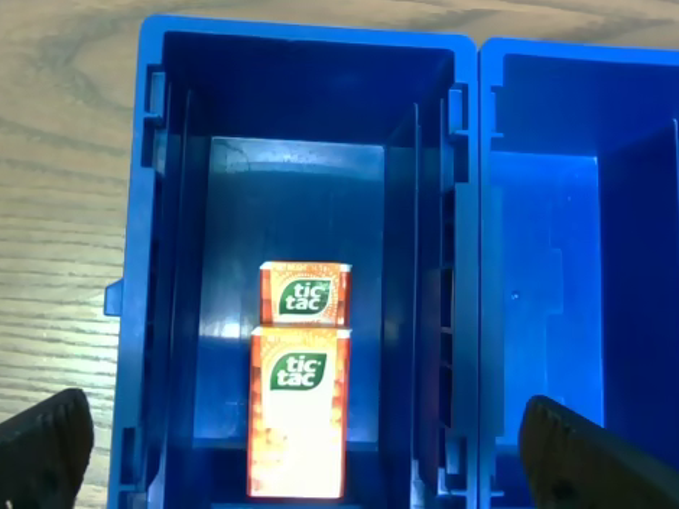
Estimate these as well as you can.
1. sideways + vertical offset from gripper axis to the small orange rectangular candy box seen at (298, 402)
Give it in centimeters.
Left 0.3 cm, then down 4.0 cm.
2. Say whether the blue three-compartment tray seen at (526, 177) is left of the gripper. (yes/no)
No.
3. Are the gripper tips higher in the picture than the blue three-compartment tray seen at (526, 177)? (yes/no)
No.
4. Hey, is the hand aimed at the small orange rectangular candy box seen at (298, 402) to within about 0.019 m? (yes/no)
No.
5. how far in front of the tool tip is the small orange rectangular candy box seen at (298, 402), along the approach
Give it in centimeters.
4.6 cm.
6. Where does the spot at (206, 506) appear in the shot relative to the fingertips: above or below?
Below.
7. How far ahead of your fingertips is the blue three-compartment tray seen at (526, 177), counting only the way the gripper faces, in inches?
5.6 in.
